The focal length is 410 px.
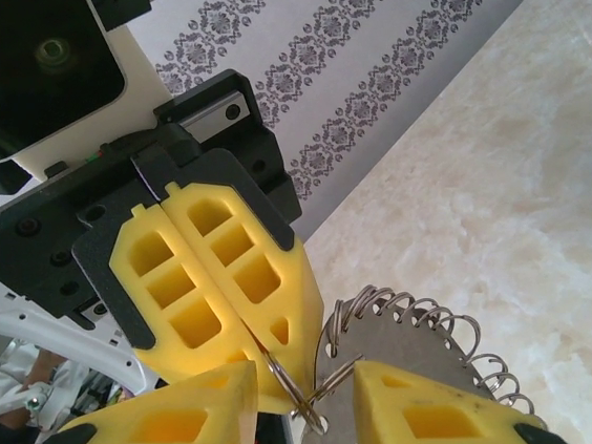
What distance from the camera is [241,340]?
4.03 inches

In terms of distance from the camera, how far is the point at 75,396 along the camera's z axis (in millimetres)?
1262

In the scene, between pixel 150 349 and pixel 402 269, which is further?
pixel 402 269

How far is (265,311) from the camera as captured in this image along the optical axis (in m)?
0.105

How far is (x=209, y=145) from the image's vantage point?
15.3 centimetres

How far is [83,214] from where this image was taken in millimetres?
123

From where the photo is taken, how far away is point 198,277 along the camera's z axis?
0.355 feet

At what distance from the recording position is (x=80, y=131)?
0.437 feet

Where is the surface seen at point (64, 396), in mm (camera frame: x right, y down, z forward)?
(-708, 533, 1260)

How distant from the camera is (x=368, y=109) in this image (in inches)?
28.91

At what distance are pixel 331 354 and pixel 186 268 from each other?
0.047m

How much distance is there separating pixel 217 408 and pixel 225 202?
0.062m

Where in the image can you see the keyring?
(294, 390)

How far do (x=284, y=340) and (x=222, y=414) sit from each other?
39 mm

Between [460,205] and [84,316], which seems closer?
[84,316]

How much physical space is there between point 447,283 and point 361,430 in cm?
36.9

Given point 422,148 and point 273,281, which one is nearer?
point 273,281

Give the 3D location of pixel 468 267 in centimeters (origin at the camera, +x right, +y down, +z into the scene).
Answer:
(17.6, 4.6, 41.5)
